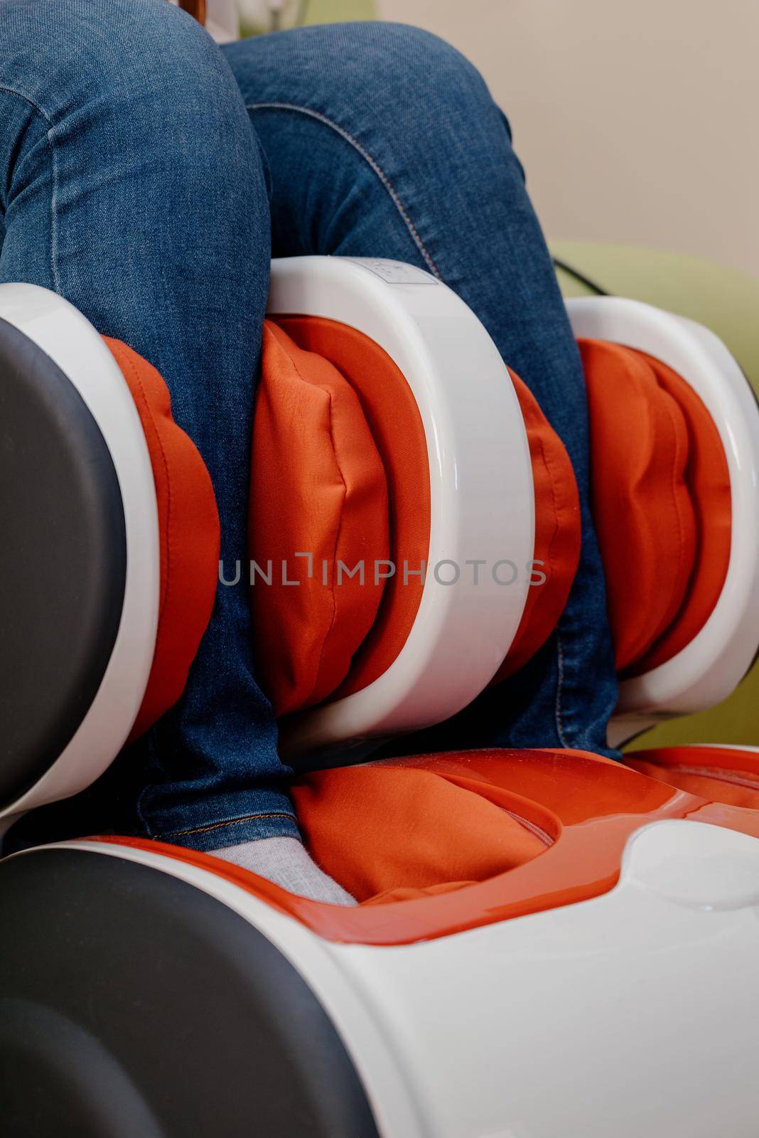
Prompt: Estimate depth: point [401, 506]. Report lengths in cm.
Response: About 107.3cm.

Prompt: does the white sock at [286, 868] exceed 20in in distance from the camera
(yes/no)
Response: Yes.

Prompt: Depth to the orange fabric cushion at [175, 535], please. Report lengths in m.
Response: About 0.954m.

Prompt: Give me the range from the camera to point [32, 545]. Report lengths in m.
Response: About 0.946m.

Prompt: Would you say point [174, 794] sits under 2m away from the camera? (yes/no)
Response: Yes.

